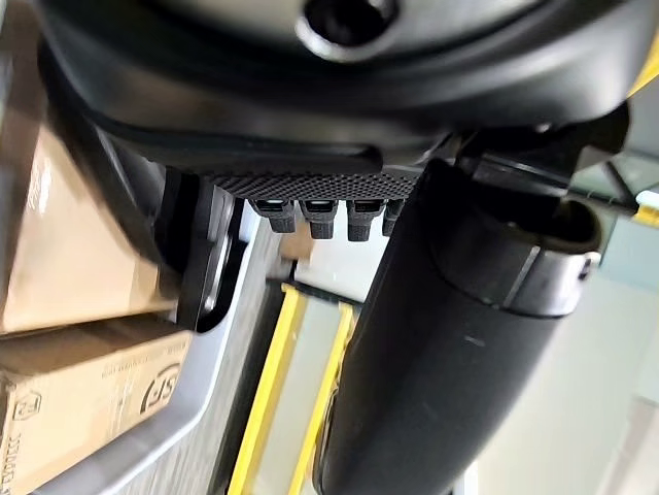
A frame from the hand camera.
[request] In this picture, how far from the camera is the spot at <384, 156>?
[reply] Approx. 6.3cm.
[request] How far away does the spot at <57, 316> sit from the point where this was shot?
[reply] Approx. 32.4cm.
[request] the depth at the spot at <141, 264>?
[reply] Approx. 40.4cm.
